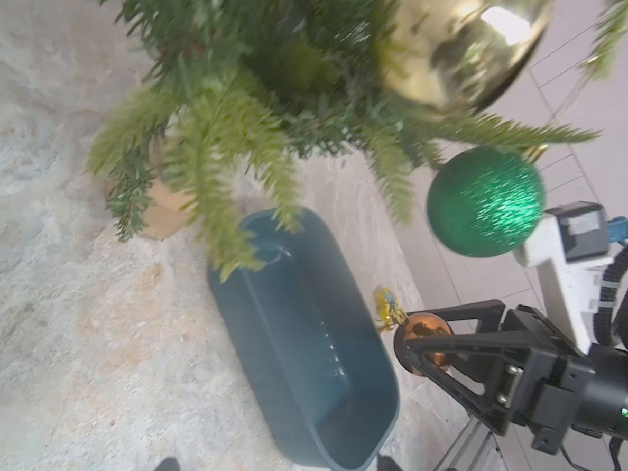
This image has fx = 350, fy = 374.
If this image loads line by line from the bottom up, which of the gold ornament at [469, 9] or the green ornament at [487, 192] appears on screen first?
The green ornament
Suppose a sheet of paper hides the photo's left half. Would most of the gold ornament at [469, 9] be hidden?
No
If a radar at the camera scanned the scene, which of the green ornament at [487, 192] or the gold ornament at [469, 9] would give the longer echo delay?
The green ornament
